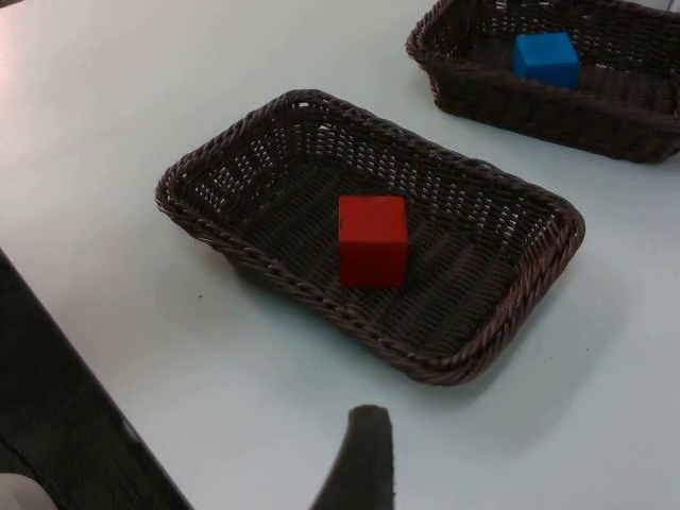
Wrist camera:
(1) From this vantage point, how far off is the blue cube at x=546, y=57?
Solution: around 608 millimeters
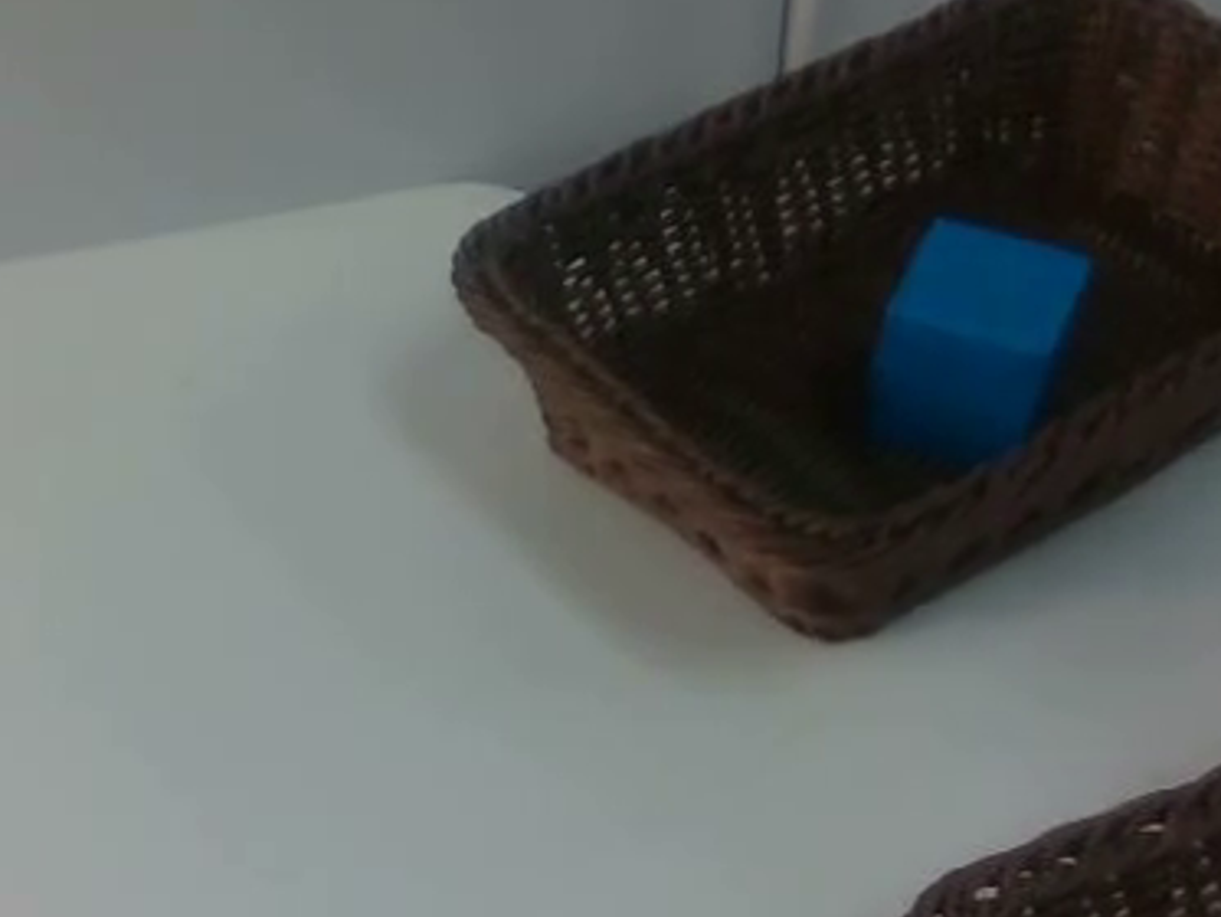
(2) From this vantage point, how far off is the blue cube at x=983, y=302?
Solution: around 596 millimeters
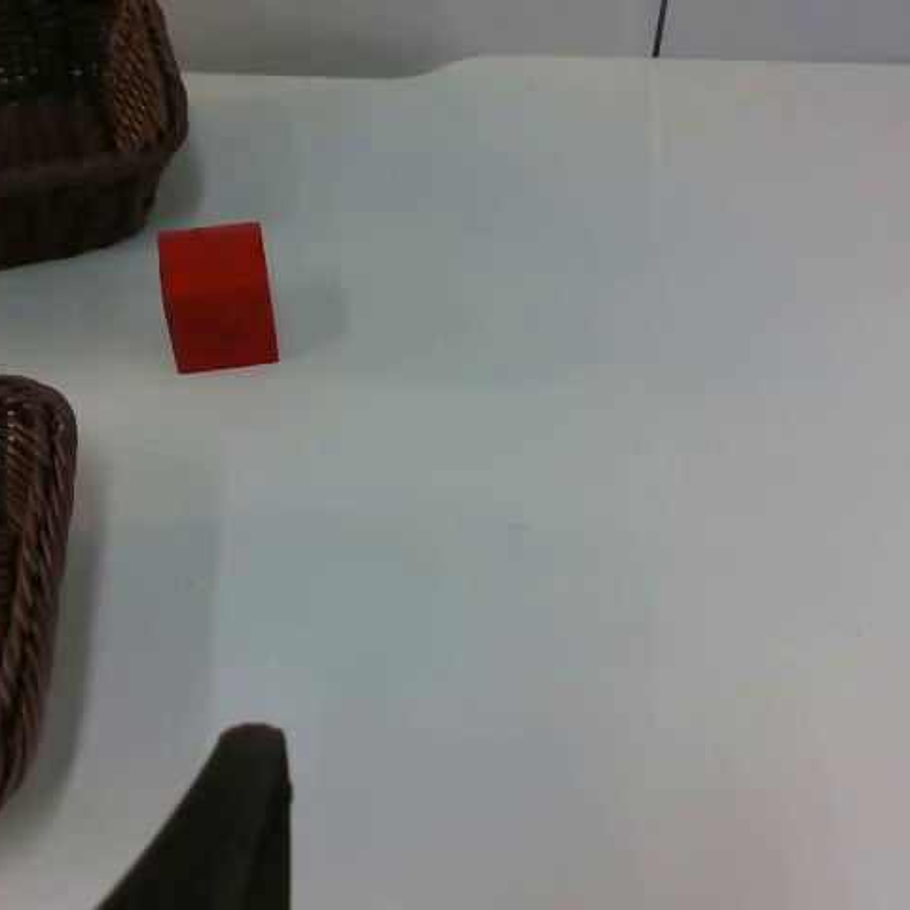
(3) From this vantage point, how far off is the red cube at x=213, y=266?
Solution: around 534 millimeters
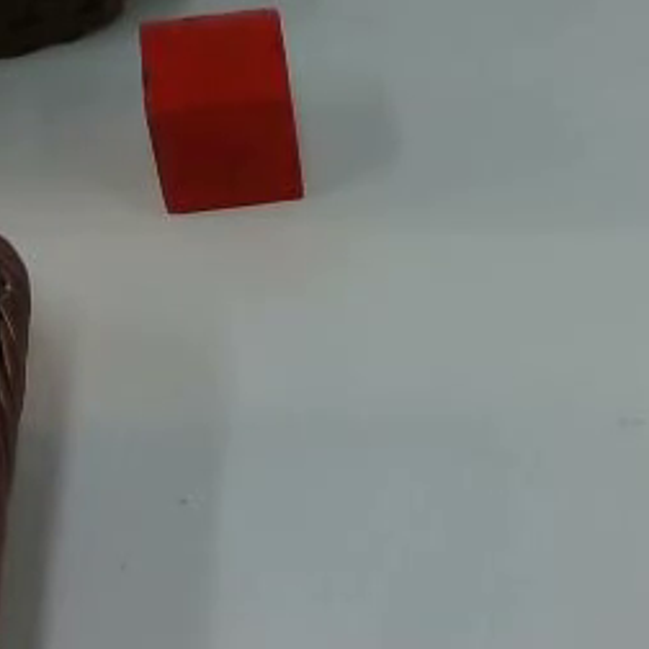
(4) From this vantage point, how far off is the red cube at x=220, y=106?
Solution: around 523 millimeters
